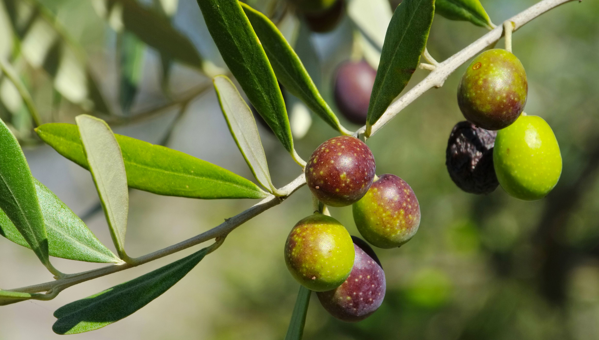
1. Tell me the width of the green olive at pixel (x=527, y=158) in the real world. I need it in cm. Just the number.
1.7
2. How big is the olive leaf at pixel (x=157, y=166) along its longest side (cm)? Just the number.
5.2
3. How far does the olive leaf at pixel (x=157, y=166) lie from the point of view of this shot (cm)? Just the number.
14.2
